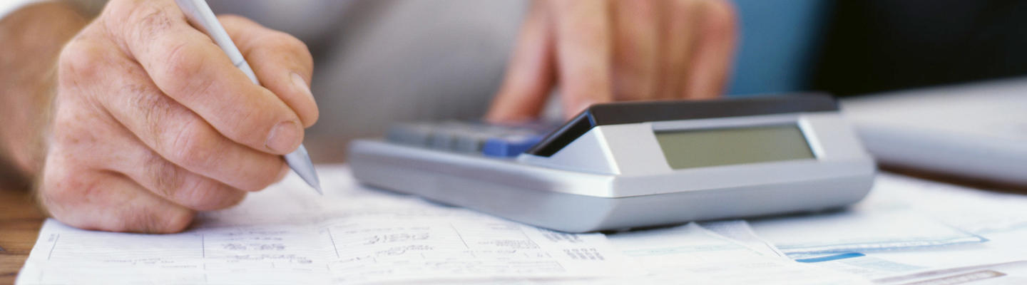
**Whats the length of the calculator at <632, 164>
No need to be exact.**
179 mm.

